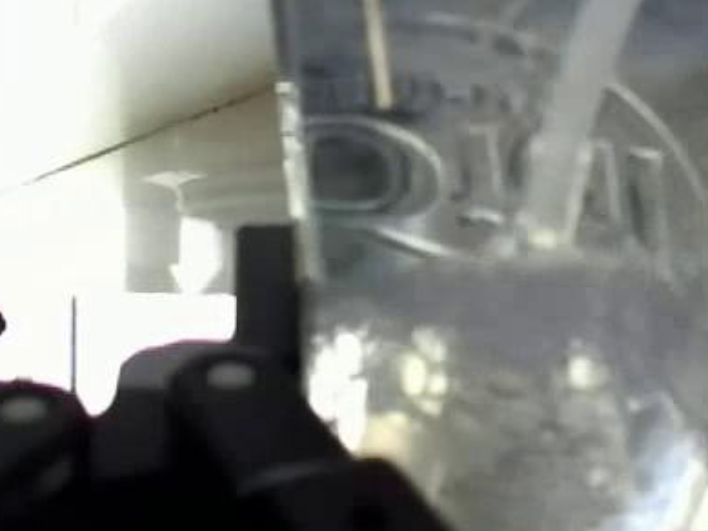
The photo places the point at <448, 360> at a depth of 160 mm.
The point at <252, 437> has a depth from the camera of 114 mm.
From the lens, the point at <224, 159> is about 727 mm away.
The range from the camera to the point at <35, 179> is 1255 mm.
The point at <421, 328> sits 160 mm from the camera.
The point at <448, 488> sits 164 mm from the camera.
